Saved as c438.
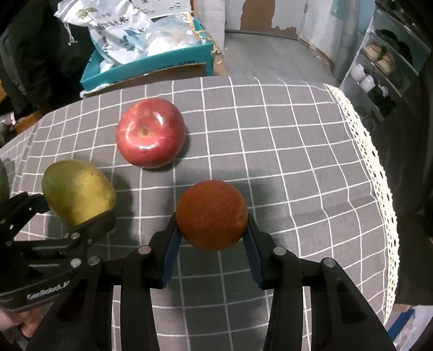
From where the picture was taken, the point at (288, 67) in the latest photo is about 0.911 m away.
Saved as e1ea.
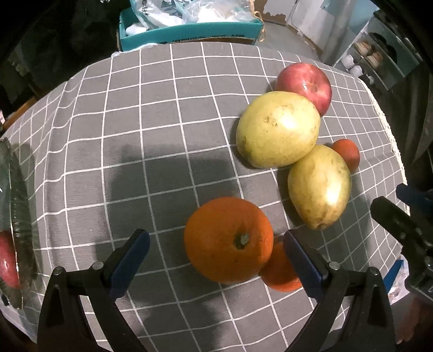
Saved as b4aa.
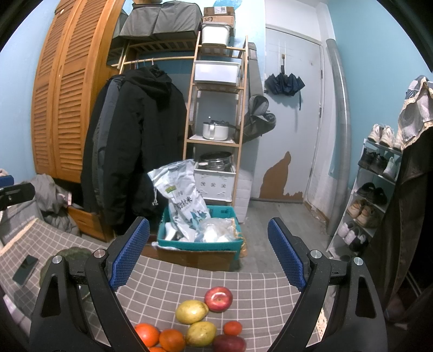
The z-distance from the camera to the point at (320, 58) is 1.247 m.
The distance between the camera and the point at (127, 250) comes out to 0.076 m.
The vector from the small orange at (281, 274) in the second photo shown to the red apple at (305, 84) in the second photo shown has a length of 0.178 m.
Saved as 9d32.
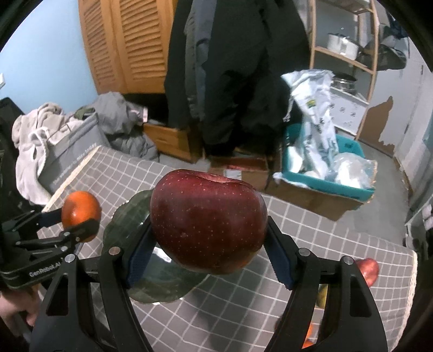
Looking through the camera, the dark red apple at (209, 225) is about 0.076 m away.
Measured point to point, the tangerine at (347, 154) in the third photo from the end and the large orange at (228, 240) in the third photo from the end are 0.173 m apart.
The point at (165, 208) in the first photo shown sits 0.179 m from the camera.
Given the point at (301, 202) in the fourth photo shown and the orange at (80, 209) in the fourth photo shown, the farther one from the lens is the point at (301, 202) in the fourth photo shown.
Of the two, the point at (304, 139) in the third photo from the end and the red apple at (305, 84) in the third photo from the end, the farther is the red apple at (305, 84) in the third photo from the end.
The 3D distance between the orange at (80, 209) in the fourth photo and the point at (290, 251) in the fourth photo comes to 0.201 m.
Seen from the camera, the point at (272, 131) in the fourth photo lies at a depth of 0.565 m.
